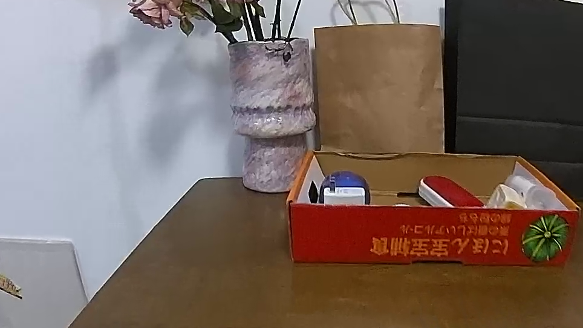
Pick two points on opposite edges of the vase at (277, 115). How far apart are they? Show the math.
Physical span ≈ 12.4 cm
Endpoints: (233, 119), (313, 112)
Span in the image = √((313 − 233)² + (119 − 112)²) = 80 px
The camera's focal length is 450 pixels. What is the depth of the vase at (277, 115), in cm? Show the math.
Depth = focal length × physical span / span in the image = 450 × 12.4 / 80 = 69.8 cm
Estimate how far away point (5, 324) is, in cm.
108.1
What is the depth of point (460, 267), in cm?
47.1
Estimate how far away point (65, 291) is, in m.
0.993
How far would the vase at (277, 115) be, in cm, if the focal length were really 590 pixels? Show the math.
Depth = focal length × physical span / span in the image = 590 × 12.4 / 80 = 91.5 cm
